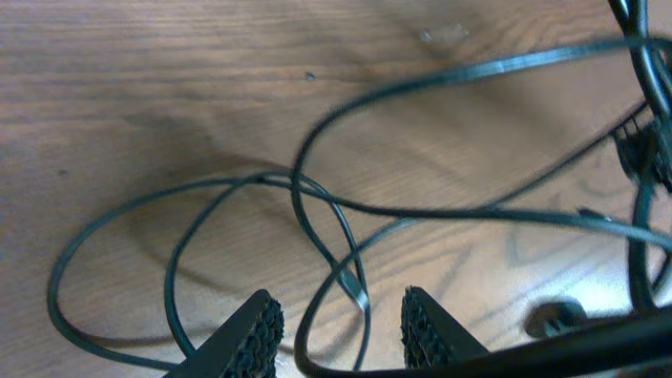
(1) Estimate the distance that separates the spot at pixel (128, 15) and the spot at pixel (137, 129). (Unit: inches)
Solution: That's roughly 3.8 inches.
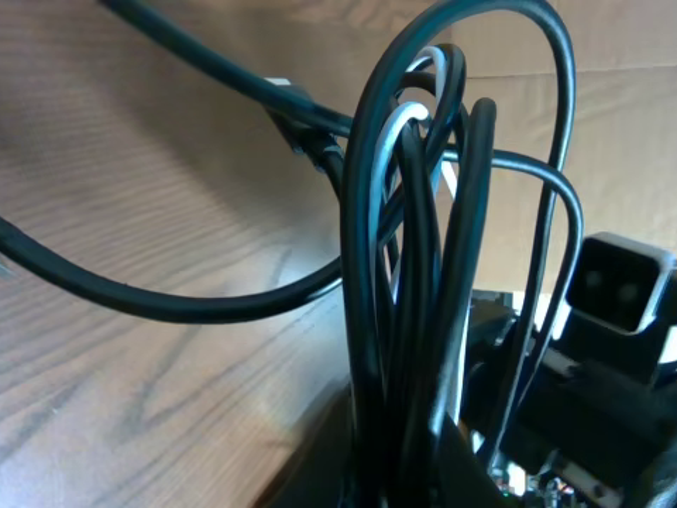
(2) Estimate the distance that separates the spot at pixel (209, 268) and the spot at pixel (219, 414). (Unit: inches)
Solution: That's roughly 4.3 inches.
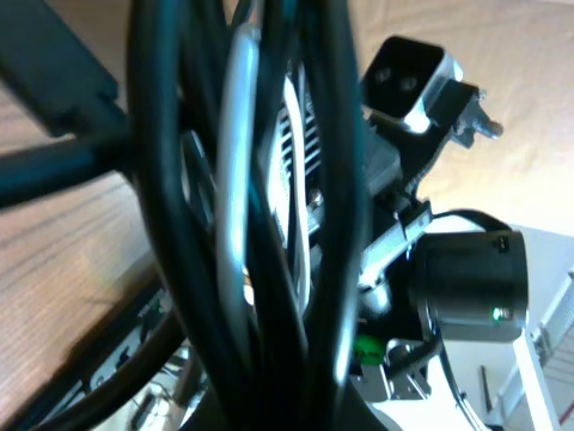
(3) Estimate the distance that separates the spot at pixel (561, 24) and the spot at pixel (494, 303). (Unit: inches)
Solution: That's roughly 27.5 inches.
